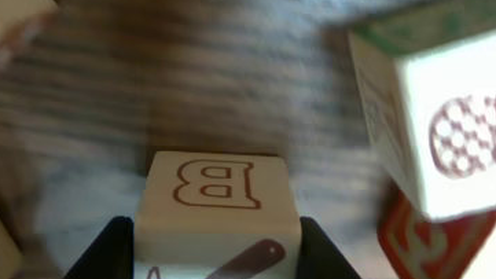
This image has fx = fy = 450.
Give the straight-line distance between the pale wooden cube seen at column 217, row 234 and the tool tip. 0.7 in.
